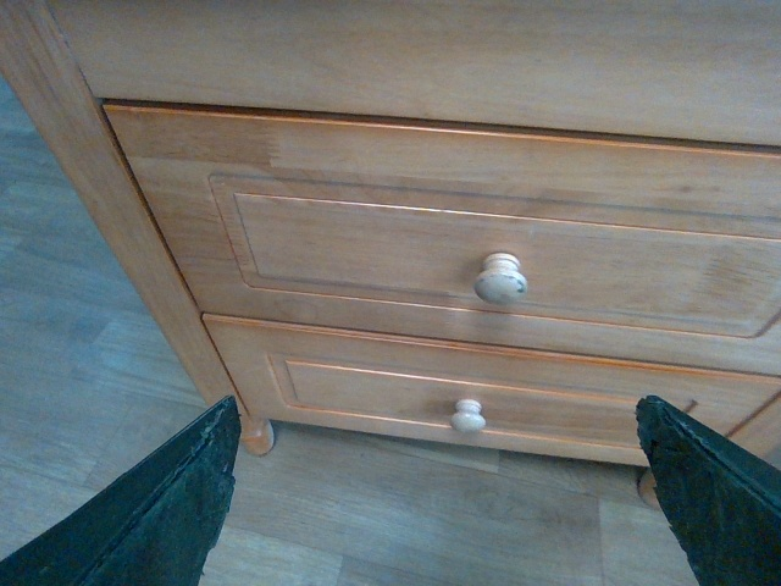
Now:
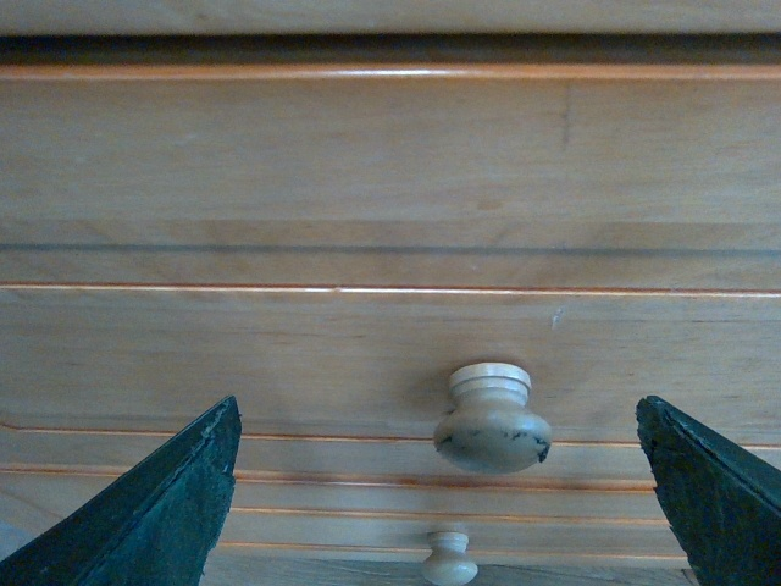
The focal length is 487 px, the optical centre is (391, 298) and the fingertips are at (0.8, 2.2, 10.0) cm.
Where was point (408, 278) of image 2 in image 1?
[475, 208]
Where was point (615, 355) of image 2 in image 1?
[558, 255]
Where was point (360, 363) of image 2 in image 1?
[444, 250]
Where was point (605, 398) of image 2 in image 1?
[555, 282]
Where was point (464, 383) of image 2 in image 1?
[490, 261]
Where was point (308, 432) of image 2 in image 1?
[407, 299]
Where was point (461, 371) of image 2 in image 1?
[489, 257]
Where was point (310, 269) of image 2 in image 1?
[433, 200]
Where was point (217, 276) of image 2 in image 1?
[395, 200]
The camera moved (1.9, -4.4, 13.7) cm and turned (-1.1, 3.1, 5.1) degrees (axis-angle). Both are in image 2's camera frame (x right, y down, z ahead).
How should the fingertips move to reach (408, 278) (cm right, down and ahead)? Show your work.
Match in image 1: (475, 208)
Lens distortion: small
Corrected for the turn = (475, 208) rotated by (1.1, -3.1, -5.1) degrees = (440, 193)
Parallax in y = 193 − 278 = -85 px
Pixels from centre = 193 − 298 = -105 px
Depth = (focal length × move down − pixels from centre × move ahead) / parallax = (487 × (-4.4) − (-105) × 13.7) / (-85) = (-2142.8 − (-1438.5)) / (-85) = -704.3 / (-85) = 8.3 cm
Right of the camera = (x − centre x) × depth / focal length = (408 − 391) × 8.3 / 487 = 0.3 cm
Down from the camera = (y − centre y) × depth / focal length = (278 − 298) × 8.3 / 487 = -0.3 cm
From the fingertips = (right, down, depth) − fingertips = (0.3, -0.3, 8.3) − (0.8, 2.2, 10.0) = (-0.5, -2.5, -1.7) cm
Between the fingers? no
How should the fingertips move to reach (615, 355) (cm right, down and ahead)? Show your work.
Match in image 1: (558, 255)
Lens distortion: small
Corrected for the turn = (558, 255) rotated by (1.1, -3.1, -5.1) degrees = (525, 233)
Parallax in y = 233 − 355 = -122 px
Pixels from centre = 233 − 298 = -65 px
Depth = (focal length × move down − pixels from centre × move ahead) / parallax = (487 × (-4.4) − (-65) × 13.7) / (-122) = (-2142.8 − (-890.5)) / (-122) = -1252.3 / (-122) = 10.3 cm
Right of the camera = (x − centre x) × depth / focal length = (615 − 391) × 10.3 / 487 = 4.7 cm
Down from the camera = (y − centre y) × depth / focal length = (355 − 298) × 10.3 / 487 = 1.2 cm
From the fingertips = (right, down, depth) − fingertips = (4.7, 1.2, 10.3) − (0.8, 2.2, 10.0) = (3.9, -1.0, 0.3) cm
Between the fingers? maybe
